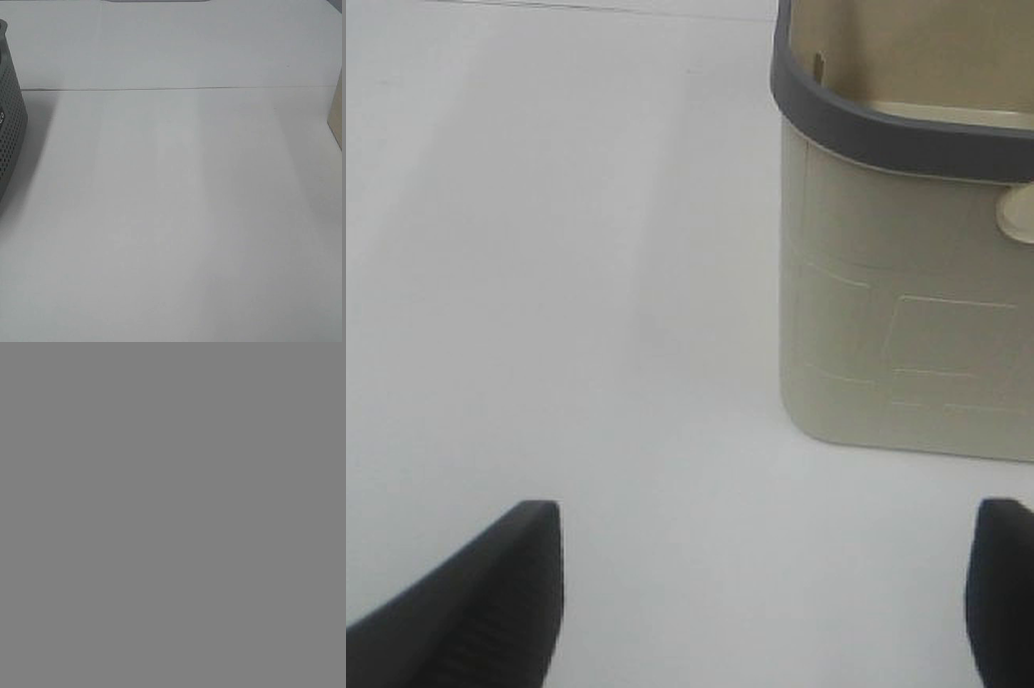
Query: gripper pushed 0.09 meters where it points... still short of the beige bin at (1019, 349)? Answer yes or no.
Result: yes
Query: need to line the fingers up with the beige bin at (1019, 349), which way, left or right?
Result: right
